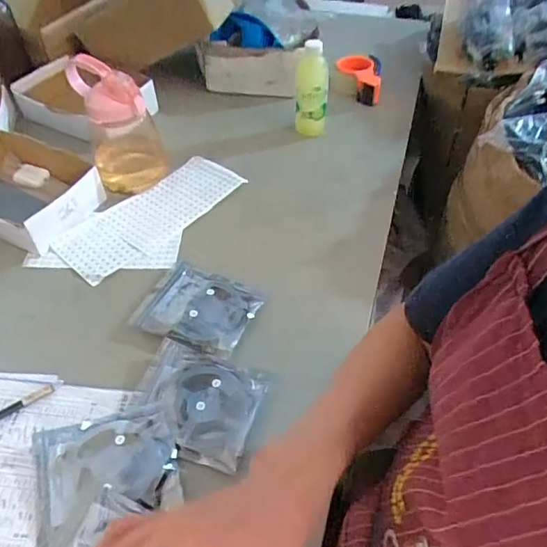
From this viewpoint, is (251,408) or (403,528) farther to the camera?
(251,408)

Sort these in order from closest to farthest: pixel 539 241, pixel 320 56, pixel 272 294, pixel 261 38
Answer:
pixel 539 241 → pixel 272 294 → pixel 320 56 → pixel 261 38

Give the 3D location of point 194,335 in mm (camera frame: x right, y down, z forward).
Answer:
(-103, 81, 632)

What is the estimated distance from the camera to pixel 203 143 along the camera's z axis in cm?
95.5

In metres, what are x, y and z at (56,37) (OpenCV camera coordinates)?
(-0.457, -0.495, 1.017)

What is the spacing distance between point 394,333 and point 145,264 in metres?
0.438

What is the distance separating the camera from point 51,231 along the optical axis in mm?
750

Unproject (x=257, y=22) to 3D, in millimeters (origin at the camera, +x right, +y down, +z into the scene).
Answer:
(-35, -564, 1089)

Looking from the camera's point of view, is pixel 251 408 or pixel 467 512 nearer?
pixel 467 512

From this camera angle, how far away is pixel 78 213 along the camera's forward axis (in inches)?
30.62

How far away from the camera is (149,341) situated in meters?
0.636

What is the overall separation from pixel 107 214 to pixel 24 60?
55.6 cm

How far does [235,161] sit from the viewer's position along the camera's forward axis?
953 millimetres

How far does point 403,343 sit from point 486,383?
156 millimetres

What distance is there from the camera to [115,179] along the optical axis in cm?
83.3

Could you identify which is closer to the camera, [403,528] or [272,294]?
[403,528]

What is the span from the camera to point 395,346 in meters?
0.417

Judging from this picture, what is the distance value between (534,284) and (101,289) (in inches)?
23.31

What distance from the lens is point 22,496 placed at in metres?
0.511

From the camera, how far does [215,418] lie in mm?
556

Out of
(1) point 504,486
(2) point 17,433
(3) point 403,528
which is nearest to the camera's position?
(1) point 504,486

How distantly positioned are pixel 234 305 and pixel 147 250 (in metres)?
0.184

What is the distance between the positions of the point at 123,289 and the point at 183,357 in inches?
6.37
